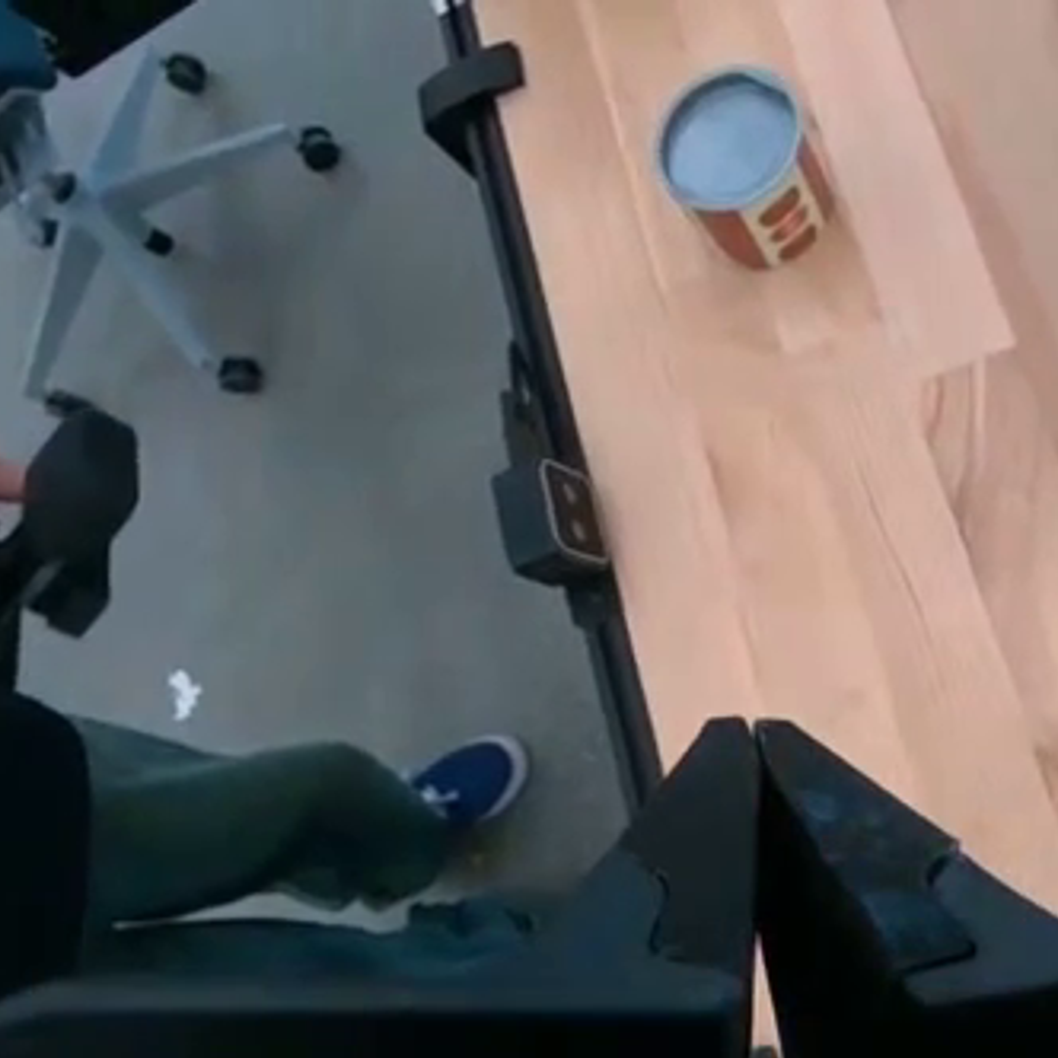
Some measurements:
Give me a length estimate for the reddish can located at (x=744, y=173). close to 0.082 metres
Where along the depth axis is the reddish can located at (x=744, y=173), counting from the camera? Around 0.419 metres.
how wide the reddish can located at (x=744, y=173) is? Probably around 0.057 metres.
